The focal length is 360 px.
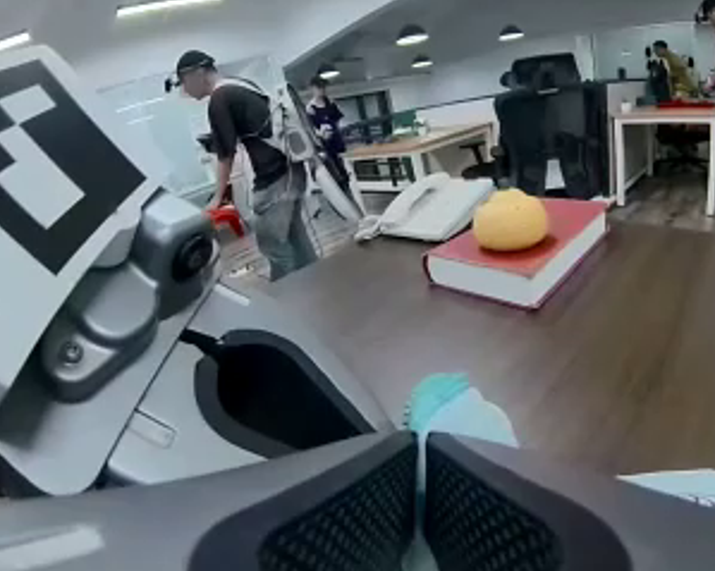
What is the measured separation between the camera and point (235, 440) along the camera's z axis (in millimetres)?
105

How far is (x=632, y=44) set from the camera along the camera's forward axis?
360.3 centimetres

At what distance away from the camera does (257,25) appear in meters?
4.62

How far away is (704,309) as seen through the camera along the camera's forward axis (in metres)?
0.27

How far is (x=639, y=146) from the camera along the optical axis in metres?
2.46

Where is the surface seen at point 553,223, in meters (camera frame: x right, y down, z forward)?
(0.281, -0.090, 0.463)

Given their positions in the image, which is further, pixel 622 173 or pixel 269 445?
pixel 622 173

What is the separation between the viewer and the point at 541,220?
40.0cm

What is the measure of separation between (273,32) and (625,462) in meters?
6.22

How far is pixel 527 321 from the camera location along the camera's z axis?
1.186 feet

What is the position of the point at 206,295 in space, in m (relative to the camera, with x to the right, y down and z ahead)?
(-0.057, 0.004, 0.136)

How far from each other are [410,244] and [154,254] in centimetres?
59.5

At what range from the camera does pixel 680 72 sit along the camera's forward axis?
8.245 ft

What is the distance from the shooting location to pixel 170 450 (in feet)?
0.30

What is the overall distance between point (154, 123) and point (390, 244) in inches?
207.86

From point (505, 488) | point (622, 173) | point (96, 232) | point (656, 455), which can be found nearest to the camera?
point (505, 488)

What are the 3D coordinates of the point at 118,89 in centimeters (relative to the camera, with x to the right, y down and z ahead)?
(-331.3, -253.1, 416.1)

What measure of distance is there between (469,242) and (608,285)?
7.74 inches

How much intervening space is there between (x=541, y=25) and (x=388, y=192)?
3642mm

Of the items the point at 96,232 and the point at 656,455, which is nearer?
the point at 96,232

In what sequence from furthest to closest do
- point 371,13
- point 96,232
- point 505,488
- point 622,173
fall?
1. point 371,13
2. point 622,173
3. point 96,232
4. point 505,488

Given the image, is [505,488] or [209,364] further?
[209,364]

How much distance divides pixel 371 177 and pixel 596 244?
309.9 cm
